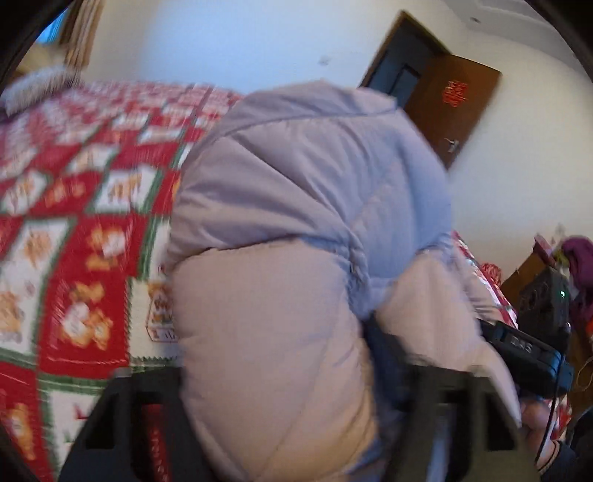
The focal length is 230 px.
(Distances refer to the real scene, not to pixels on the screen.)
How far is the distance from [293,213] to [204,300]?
45mm

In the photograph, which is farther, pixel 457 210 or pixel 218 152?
pixel 457 210

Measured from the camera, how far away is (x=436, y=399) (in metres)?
0.050

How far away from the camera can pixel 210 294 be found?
0.074 meters

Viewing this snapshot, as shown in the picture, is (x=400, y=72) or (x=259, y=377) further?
(x=400, y=72)

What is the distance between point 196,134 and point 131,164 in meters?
0.166

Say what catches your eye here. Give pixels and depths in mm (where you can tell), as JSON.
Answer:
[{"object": "brown door", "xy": [456, 108], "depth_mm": 1490}, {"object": "thick padded jacket", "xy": [297, 167], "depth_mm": 84}, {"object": "bed", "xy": [74, 260]}]

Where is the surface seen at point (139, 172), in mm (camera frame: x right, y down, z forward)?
(-206, -107, 228)

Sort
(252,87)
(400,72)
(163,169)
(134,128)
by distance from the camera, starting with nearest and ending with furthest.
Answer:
1. (163,169)
2. (134,128)
3. (252,87)
4. (400,72)

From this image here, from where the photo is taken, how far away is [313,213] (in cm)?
8.4

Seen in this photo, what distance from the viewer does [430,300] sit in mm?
106

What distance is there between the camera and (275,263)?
7.9 centimetres

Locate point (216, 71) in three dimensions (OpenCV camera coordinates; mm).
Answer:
(-675, -1511, 1322)

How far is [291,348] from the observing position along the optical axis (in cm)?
7.0

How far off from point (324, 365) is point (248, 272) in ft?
0.139

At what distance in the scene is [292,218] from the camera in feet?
0.273

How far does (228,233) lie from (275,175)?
2.8 centimetres

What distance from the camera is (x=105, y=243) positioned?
149mm
